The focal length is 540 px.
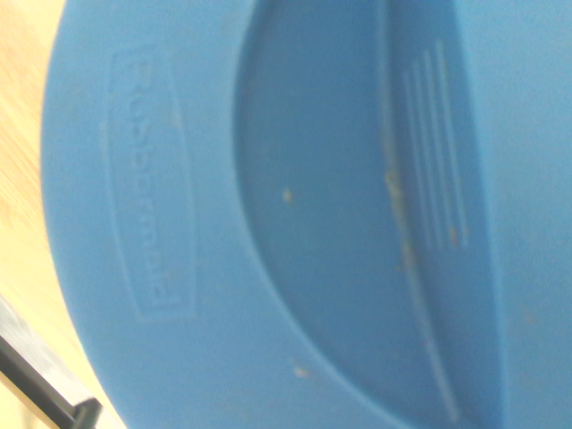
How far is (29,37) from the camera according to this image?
1.202 ft

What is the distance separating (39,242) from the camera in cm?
40.0

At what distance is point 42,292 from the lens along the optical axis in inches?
16.15

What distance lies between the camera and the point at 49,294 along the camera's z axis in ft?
1.347

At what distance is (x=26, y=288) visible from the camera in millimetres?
408

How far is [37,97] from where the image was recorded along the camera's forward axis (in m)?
0.376

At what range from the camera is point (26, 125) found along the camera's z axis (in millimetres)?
378
